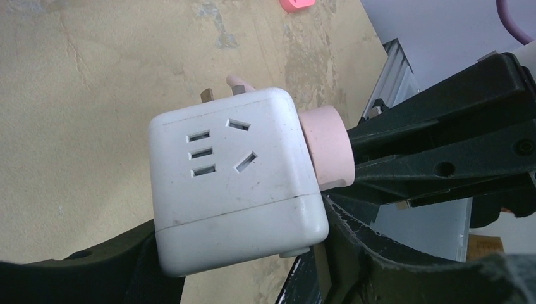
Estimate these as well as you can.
Input: Suppose the white cube socket gets packed so it sits right over the pale pink block near [322, 126]. In the photo, does the white cube socket move left or right?
Output: Right
Input: If someone at the camera is told to take the rightmost of the two, which do they pick, the pale pink block near [322, 126] or the white cube socket?
Output: The pale pink block
